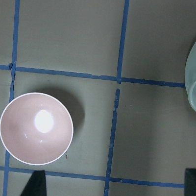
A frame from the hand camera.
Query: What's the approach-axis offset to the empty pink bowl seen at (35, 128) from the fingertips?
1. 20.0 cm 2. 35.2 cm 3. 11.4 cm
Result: 2
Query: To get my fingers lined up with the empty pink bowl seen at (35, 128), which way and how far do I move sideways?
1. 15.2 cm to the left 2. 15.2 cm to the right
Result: 1
